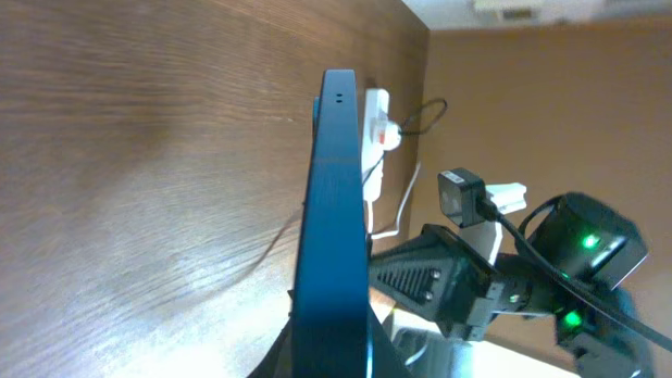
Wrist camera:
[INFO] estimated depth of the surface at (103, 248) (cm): 26
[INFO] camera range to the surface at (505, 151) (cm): 90
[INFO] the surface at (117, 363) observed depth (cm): 28
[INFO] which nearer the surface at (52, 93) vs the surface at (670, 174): surface at (52, 93)
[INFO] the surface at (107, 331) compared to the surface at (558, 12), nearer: surface at (107, 331)
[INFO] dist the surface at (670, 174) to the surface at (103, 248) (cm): 101
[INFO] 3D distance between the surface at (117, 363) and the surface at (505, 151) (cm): 90
